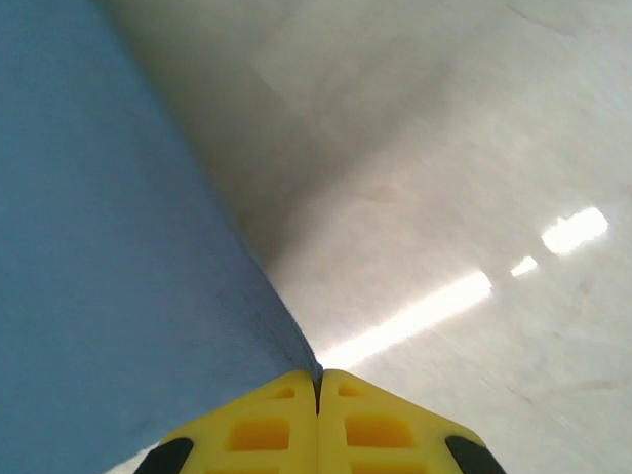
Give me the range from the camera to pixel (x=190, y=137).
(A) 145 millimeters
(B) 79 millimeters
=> A
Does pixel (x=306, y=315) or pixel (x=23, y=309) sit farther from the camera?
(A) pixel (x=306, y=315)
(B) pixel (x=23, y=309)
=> B
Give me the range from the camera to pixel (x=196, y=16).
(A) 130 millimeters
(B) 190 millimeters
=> A
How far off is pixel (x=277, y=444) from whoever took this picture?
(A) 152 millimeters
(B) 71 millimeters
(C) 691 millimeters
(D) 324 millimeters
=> B
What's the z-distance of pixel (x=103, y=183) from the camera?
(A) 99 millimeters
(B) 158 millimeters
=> B
